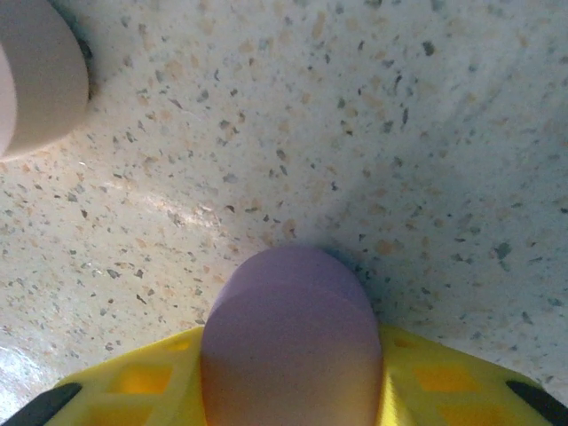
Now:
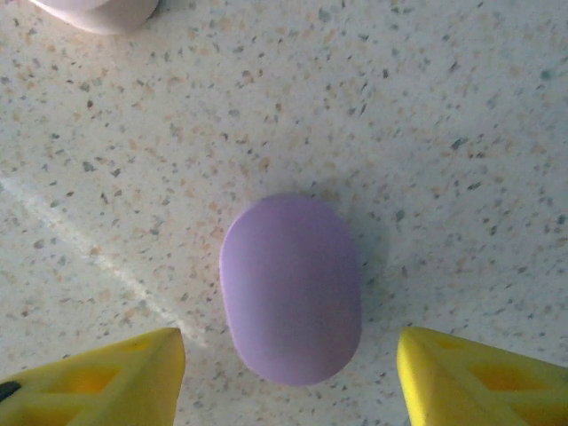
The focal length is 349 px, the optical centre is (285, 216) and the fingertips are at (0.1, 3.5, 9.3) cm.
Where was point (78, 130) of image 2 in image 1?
[88, 242]
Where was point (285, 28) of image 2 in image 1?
[250, 43]
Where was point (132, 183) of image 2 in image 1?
[158, 280]
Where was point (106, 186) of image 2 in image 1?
[137, 288]
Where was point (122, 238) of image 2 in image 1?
[173, 331]
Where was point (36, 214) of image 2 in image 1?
[94, 323]
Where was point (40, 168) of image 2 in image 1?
[76, 283]
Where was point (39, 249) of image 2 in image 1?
[111, 351]
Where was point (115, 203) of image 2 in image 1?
[152, 302]
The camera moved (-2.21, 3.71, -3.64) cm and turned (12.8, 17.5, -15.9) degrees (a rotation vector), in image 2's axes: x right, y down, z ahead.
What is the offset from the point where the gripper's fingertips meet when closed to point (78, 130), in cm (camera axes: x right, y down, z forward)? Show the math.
Same point in image 1: (88, 242)
Lens distortion: small
With the camera's turn undone = (88, 242) rotated by (-12.8, -17.5, 15.9) degrees = (-109, 250)
Shift in x = -109 - 78 = -187 px
Pixels from centre = -109 - 285 = -394 px
Depth = (focal length · move right - pixels from centre · move ahead) / shift = (349 · (-2.21) - (-394) · (-3.64)) / (-187) = (-771.29 - 1434.16) / (-187) = -2205.45 / (-187) = 11.8 cm
Right of the camera = (x - centre x) · depth / focal length = (78 - 285) · 11.8 / 349 = -7.0 cm
Down from the camera = (y - centre y) · depth / focal length = (130 - 216) · 11.8 / 349 = -2.9 cm
From the fingertips = (right, down, depth) - fingertips = (-7.0, -2.9, 11.8) - (0.1, 3.5, 9.3) = (-7.1, -6.4, 2.5) cm
Would the fingertips close on that exact spot? no
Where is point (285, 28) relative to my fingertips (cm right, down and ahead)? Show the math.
Same point in image 1: (250, 43)
Lens distortion: small
With the camera's turn undone = (250, 43) rotated by (-12.8, -17.5, 15.9) degrees = (183, 107)
Shift in x = 183 - 285 = -102 px
Pixels from centre = 183 - 285 = -102 px
Depth = (focal length · move right - pixels from centre · move ahead) / shift = (349 · (-2.21) - (-102) · (-3.64)) / (-102) = (-771.29 - 371.28) / (-102) = -1142.57 / (-102) = 11.2 cm
Right of the camera = (x - centre x) · depth / focal length = (285 - 285) · 11.2 / 349 = 0.0 cm
Down from the camera = (y - centre y) · depth / focal length = (28 - 216) · 11.2 / 349 = -6.0 cm
From the fingertips = (right, down, depth) - fingertips = (0.0, -6.0, 11.2) - (0.1, 3.5, 9.3) = (-0.1, -9.5, 1.9) cm
Would the fingertips close on that exact spot? no
